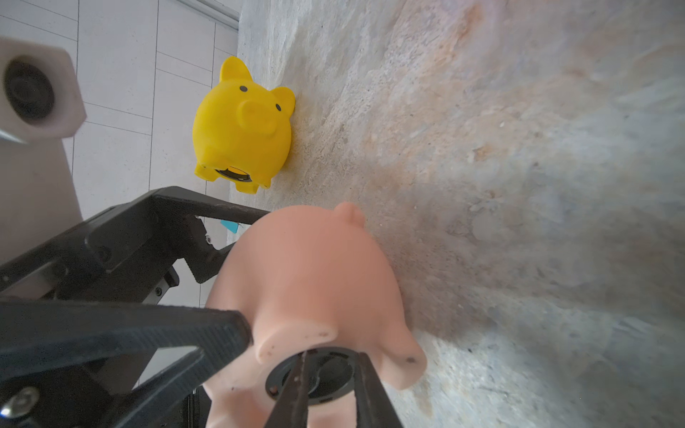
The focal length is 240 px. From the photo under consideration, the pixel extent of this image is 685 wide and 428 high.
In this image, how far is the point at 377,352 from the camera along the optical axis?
9.4 centimetres

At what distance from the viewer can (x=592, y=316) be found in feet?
0.266

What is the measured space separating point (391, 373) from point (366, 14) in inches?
9.04

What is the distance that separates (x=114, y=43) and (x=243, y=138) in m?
0.596

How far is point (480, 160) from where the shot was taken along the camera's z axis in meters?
0.113

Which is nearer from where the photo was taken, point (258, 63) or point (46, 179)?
point (46, 179)

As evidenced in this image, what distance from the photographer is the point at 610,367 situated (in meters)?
0.077

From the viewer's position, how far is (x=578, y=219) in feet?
0.279

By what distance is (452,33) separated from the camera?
0.127m

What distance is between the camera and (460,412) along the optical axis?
114 millimetres

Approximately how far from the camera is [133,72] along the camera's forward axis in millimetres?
570

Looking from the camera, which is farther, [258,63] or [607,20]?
[258,63]

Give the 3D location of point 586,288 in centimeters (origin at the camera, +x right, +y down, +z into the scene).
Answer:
(8.8, 2.0, 8.3)

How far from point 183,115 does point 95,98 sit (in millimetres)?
168

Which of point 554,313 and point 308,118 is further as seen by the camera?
point 308,118

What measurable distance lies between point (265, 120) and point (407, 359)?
0.233m

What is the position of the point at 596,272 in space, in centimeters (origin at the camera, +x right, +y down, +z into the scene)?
(8.9, 1.4, 8.1)
